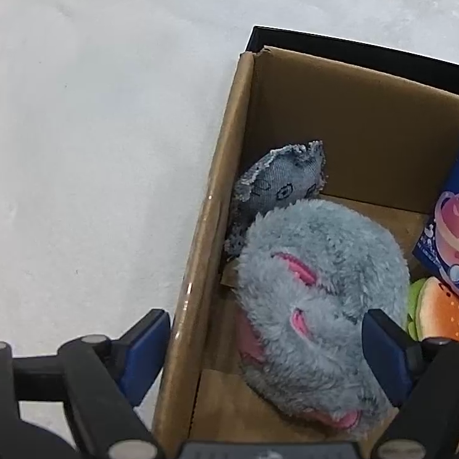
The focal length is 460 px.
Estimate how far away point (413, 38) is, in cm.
38.4
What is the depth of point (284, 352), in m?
0.162
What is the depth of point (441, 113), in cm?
20.4
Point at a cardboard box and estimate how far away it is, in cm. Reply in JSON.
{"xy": [391, 135], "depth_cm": 22.0}
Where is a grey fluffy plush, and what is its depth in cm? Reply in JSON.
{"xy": [319, 374], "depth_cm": 15.7}
